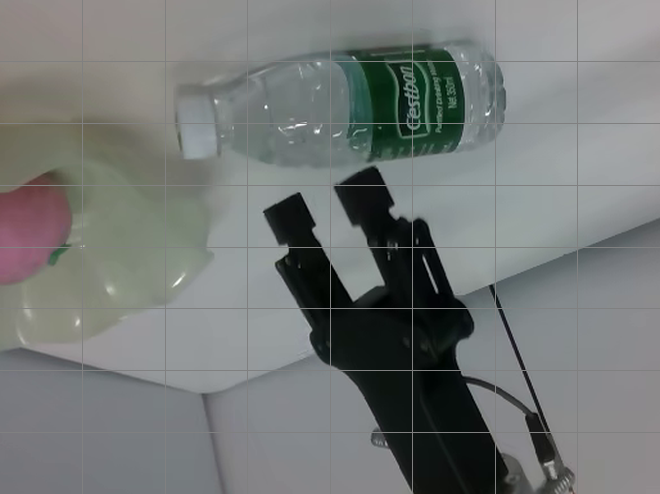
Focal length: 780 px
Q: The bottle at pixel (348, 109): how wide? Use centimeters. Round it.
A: 6
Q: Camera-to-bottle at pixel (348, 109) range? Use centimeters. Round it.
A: 41
